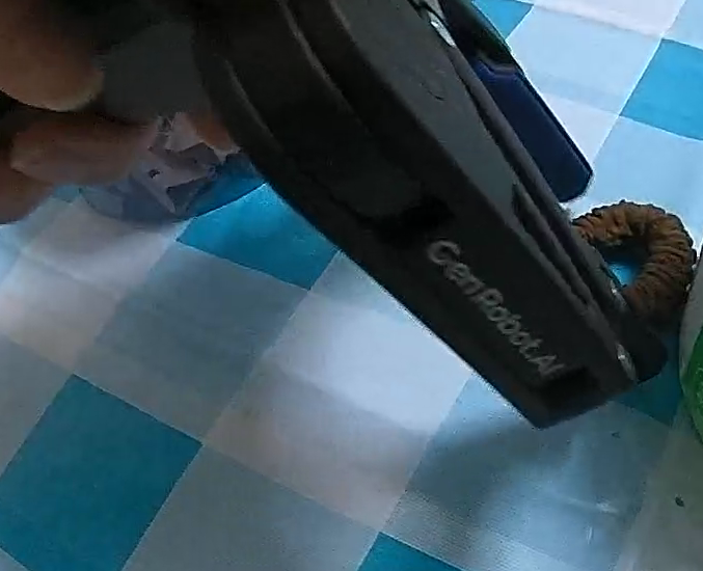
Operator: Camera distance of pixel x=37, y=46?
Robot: 10.5 cm
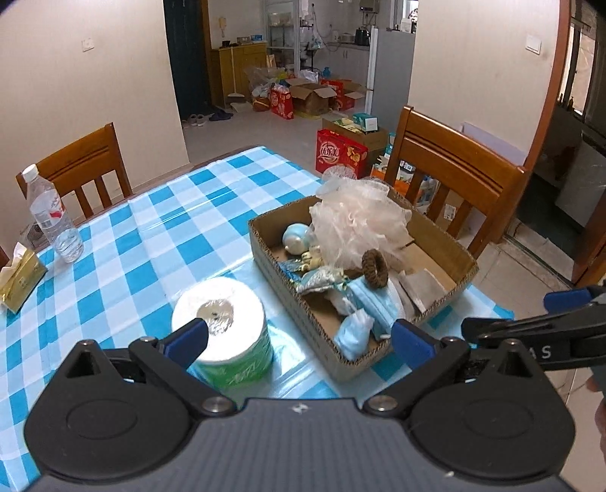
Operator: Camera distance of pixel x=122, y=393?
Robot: 5.6 cm
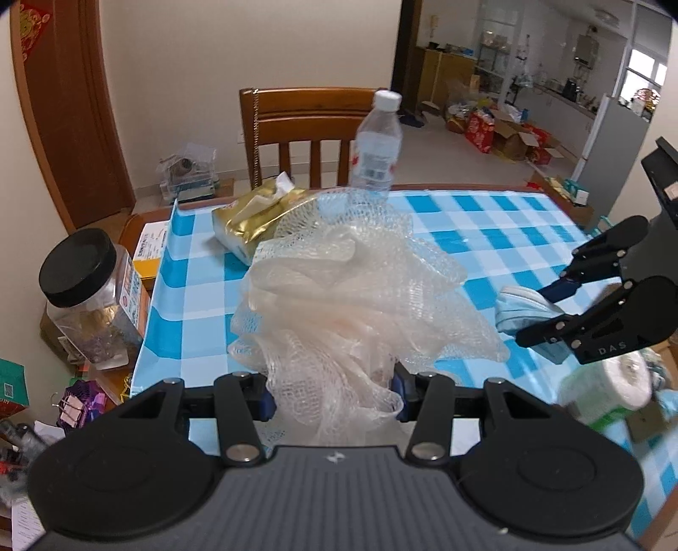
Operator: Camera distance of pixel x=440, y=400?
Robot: 8.4 cm
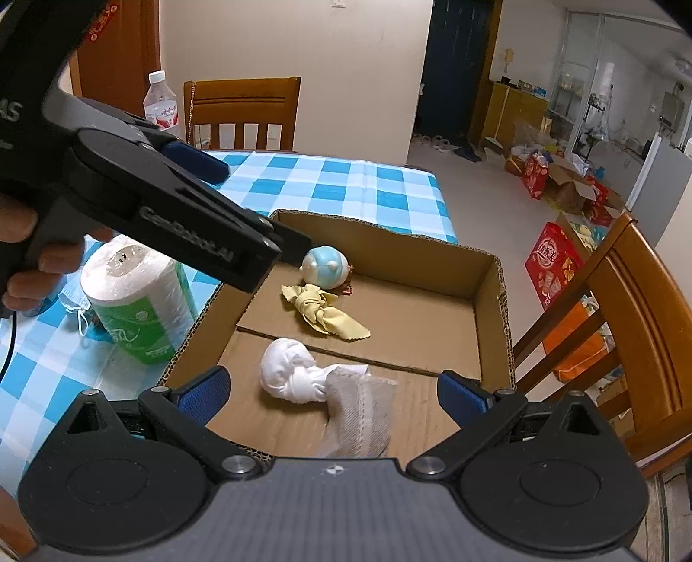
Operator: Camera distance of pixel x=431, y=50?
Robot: 277.3 cm
